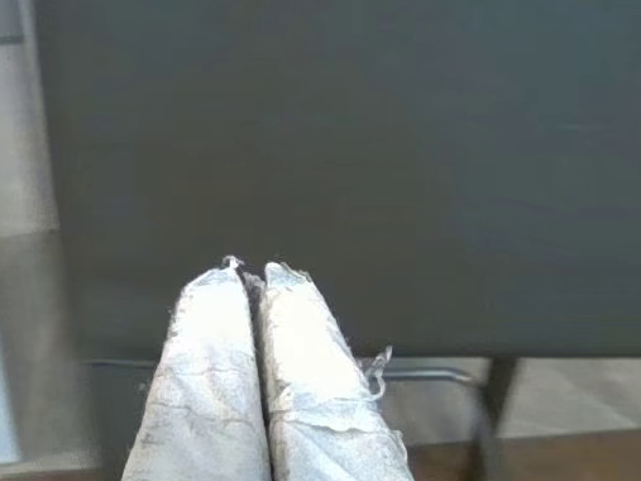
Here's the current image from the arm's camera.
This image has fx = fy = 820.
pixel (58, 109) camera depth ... 30.4 cm
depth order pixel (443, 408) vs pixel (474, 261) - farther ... Pixel (443, 408)
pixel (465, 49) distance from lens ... 31.3 cm
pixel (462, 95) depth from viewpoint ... 32.1 cm
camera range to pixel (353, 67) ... 31.1 cm
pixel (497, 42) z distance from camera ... 31.3 cm
